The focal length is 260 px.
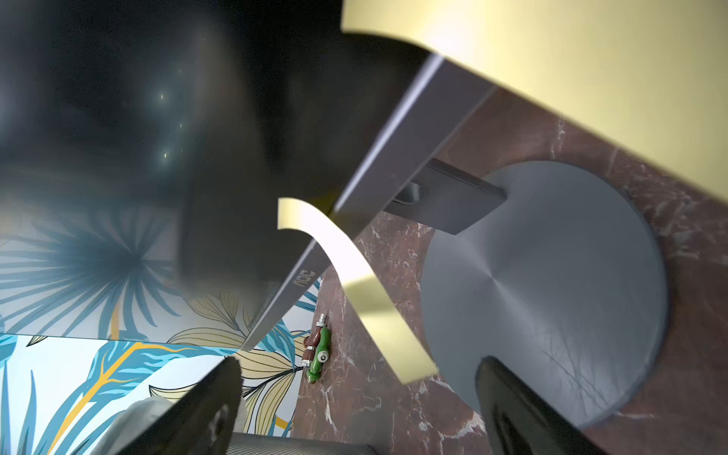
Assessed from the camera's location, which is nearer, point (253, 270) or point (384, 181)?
point (384, 181)

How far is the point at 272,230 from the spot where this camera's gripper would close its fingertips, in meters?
0.061

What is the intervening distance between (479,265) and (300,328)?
649mm

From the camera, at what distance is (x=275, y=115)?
0.064 meters

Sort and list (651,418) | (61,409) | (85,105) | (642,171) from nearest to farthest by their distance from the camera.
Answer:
(85,105), (651,418), (642,171), (61,409)

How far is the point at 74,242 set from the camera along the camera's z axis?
0.386ft

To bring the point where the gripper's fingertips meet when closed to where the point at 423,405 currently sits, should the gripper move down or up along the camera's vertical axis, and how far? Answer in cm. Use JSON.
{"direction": "down", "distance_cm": 12.9}

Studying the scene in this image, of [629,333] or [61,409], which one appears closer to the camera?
[629,333]

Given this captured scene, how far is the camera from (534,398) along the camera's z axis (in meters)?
0.072

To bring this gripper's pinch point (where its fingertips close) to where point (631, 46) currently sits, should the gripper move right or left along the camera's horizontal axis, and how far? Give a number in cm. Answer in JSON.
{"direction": "right", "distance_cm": 3.8}

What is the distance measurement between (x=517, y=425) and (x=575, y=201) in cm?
16.4

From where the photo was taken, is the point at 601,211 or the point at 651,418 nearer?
the point at 651,418

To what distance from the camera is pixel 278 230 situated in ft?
0.350

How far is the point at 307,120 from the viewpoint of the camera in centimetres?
6.5

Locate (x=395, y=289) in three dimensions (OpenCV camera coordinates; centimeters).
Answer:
(5.6, 9.1, 38.1)

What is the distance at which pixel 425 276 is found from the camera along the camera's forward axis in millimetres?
302

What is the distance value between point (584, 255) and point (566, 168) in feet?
0.209

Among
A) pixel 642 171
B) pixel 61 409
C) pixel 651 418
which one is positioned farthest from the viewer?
pixel 61 409

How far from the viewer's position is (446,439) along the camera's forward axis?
9.18 inches

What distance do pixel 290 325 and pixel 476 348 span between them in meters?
0.637

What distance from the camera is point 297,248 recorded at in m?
0.120

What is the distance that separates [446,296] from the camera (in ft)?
0.865

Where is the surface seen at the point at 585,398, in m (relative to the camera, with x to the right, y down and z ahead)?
(0.131, 0.093, 0.146)

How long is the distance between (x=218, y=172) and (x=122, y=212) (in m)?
0.051

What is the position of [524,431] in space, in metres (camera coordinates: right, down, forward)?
(0.046, 0.054, 0.071)

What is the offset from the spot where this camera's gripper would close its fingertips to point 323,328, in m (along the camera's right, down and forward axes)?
(-0.079, 0.170, 0.482)

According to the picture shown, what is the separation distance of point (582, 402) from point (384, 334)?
5.83 inches
